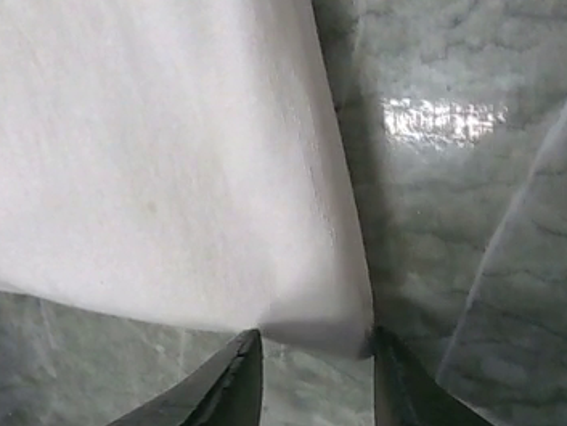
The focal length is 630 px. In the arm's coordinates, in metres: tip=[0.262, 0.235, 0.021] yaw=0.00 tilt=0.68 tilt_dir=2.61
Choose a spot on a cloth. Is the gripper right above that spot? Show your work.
Cloth: at (71, 94)
Going straight down, the gripper lands at: (315, 346)
Error right in the picture ≈ -0.061 m
Error up in the picture ≈ 0.053 m
Picture right, in the arm's axes = (cos(yaw), sin(yaw)) = (cos(0.00), sin(0.00)) = (1.000, 0.000)
Picture up, in the arm's axes = (-sin(yaw), cos(yaw)) = (0.000, 1.000)
Move = error right · picture right + error up · picture up = -0.061 · (1.000, 0.000) + 0.053 · (0.000, 1.000) = (-0.061, 0.053) m
New position = tip + move = (0.262, 0.235) + (-0.061, 0.053) = (0.201, 0.288) m
Distance to move = √((-0.061)² + 0.053²) = 0.081 m
Lined up (within 0.02 m)? 0.081 ≥ 0.02, so no
